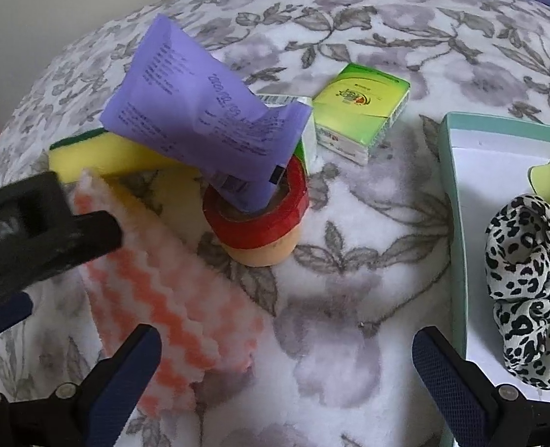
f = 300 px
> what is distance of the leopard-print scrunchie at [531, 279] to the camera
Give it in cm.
~8.8 centimeters
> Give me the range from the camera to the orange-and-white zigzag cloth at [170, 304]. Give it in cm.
~13.2 centimeters
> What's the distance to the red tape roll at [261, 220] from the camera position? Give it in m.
~0.145 meters
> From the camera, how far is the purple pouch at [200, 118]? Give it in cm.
~11.9 centimeters
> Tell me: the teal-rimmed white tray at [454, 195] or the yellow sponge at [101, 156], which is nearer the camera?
the teal-rimmed white tray
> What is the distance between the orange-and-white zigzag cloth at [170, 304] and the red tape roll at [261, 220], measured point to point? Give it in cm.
~5.9 centimeters
